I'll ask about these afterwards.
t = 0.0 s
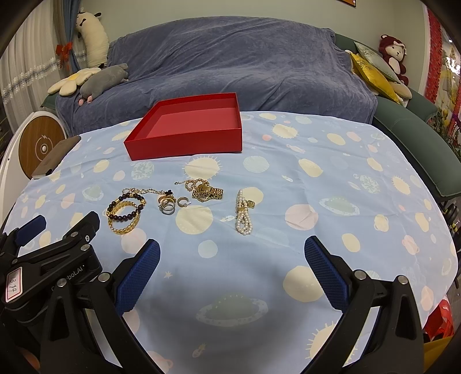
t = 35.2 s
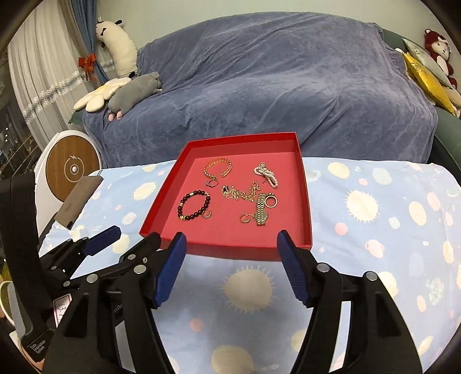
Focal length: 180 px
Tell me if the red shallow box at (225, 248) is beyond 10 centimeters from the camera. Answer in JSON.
{"result": true}
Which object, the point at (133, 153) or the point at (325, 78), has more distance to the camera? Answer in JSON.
{"result": "point at (133, 153)"}
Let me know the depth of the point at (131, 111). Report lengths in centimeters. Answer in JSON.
{"result_cm": 94.1}
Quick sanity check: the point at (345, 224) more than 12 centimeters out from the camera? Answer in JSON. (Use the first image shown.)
{"result": true}
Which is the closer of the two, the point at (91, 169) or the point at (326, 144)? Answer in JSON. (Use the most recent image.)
{"result": "point at (326, 144)"}
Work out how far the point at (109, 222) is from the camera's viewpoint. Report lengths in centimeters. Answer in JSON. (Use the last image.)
{"result_cm": 33.1}
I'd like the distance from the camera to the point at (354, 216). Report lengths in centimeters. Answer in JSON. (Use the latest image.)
{"result_cm": 23.0}
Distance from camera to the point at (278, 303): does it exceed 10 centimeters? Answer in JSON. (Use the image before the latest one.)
{"result": true}
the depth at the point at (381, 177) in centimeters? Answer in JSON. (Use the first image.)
{"result_cm": 28.6}
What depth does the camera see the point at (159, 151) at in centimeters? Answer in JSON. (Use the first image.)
{"result_cm": 32.7}
